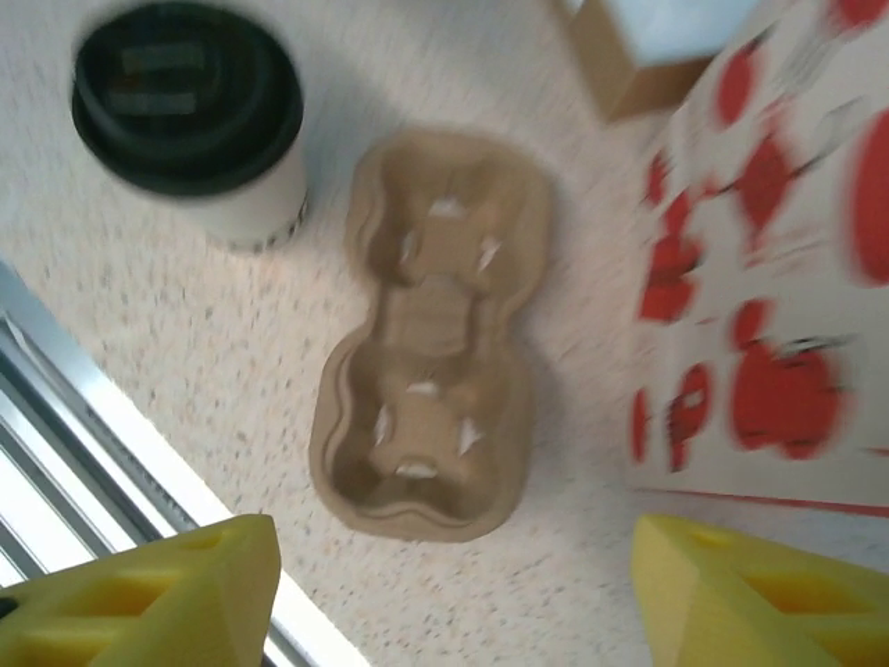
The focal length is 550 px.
With the gripper camera fixed, should the lid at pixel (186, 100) be shifted right or left to centre it horizontally?
A) right
B) left
A
Is the brown pulp cup carrier farther from the camera than the lid? Pick farther if so, closer if not.
A) farther
B) closer
A
Compared with the brown pulp cup carrier, which side is the lid on in the image, left or right?
A) left
B) right
A
